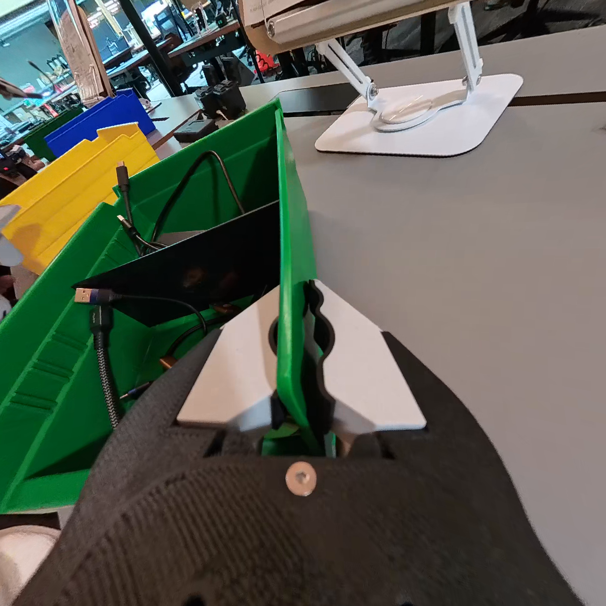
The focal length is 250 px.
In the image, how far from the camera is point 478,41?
5.246ft

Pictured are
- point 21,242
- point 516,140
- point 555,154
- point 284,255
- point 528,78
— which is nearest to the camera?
point 284,255

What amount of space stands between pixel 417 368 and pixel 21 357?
0.799 feet

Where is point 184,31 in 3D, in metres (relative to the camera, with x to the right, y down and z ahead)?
(-1.589, -3.651, 3.418)

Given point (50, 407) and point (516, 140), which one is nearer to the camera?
point (50, 407)

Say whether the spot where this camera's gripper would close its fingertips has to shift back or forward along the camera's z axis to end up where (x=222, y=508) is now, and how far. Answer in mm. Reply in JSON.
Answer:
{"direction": "back", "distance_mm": 107}

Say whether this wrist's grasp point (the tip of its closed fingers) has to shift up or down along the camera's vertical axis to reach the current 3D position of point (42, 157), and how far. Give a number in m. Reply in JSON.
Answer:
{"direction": "up", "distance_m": 0.600}

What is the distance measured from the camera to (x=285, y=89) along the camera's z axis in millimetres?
599

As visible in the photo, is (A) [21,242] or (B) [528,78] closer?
(B) [528,78]

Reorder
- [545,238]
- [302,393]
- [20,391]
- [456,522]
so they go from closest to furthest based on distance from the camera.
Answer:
[456,522] → [302,393] → [20,391] → [545,238]

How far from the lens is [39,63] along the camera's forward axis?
4262mm

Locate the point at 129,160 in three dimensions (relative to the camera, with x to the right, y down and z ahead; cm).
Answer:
(-30.4, -25.0, 44.7)

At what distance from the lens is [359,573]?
0.039m

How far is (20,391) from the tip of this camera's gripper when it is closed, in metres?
0.197

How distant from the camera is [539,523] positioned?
0.387 feet

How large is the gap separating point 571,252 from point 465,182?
0.113 meters

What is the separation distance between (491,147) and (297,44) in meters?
0.234

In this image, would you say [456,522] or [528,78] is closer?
[456,522]

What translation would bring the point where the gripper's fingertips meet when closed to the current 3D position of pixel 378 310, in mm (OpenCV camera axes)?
(61, 21, 53)

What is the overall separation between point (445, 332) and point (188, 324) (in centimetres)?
23.2

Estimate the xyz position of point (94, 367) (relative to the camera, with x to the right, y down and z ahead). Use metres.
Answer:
(-0.170, 0.053, 0.207)

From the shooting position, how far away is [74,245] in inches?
8.96

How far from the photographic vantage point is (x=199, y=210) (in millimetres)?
308

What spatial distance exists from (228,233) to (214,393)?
5.53 inches

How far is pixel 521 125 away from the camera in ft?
0.876

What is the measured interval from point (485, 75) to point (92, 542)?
537mm

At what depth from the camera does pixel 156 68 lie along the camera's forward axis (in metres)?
1.306
